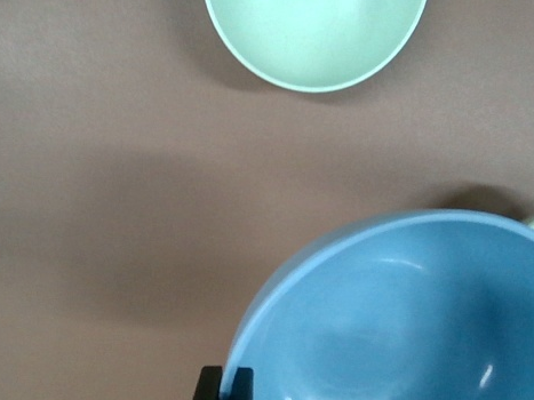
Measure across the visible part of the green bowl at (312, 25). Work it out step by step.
Real size ≈ 12.0 cm
Opposite edges: (215, 27), (414, 27)
Size in pixels = 414 − 215 = 199 px
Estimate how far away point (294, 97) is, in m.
0.327
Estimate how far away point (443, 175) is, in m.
0.350
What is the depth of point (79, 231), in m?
0.345
